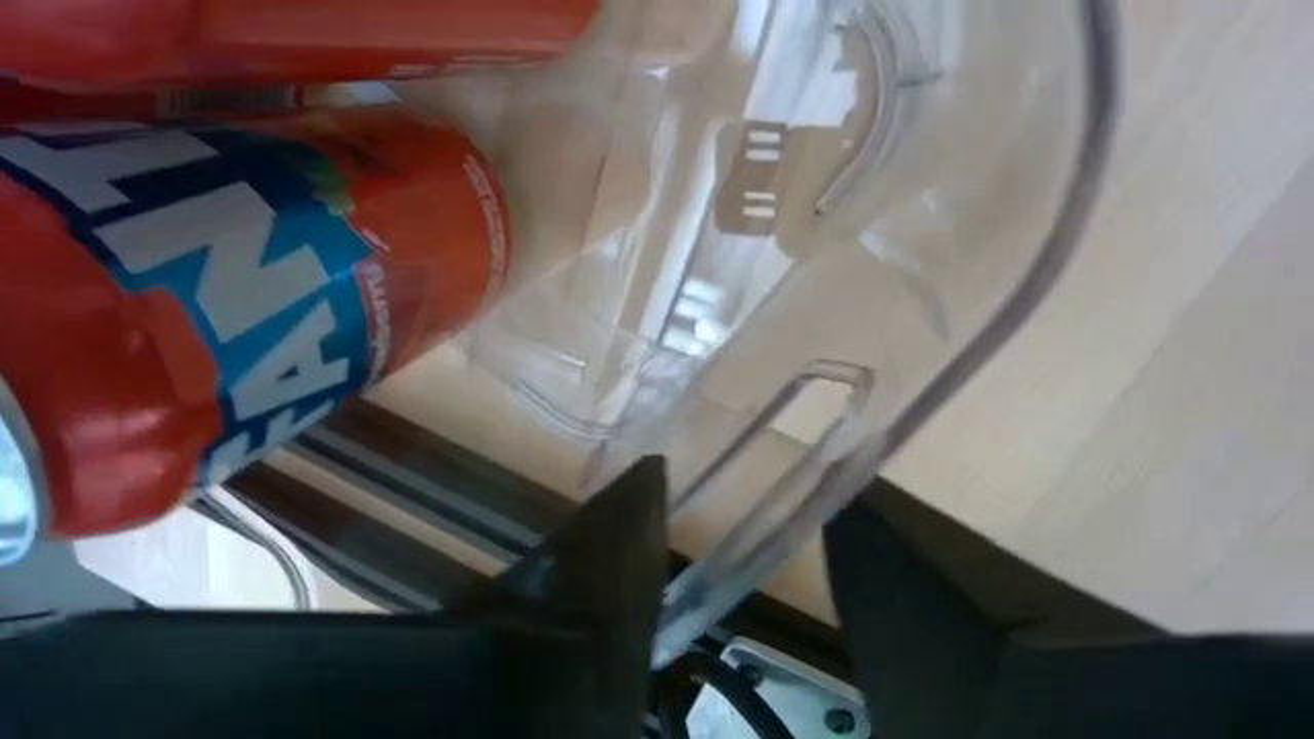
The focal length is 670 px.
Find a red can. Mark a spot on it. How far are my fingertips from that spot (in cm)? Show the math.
Where the fingertips would meet: at (724, 493), depth ≈ 11.0 cm
Red can: at (243, 259), depth ≈ 11.3 cm
Ahead = object depth - fingertip depth = 11.3 - 11.0 = 0.3 cm
Right of the fingertips ≈ -8.2 cm
Down from the fingertips ≈ -3.9 cm
Distance = sqrt(ahead^2 + right^2 + down^2) = sqrt(0.3^2 + (-8.2)^2 + (-3.9)^2) = 9.1 cm
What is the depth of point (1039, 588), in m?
0.064
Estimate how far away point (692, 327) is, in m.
0.196
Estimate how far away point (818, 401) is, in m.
0.192
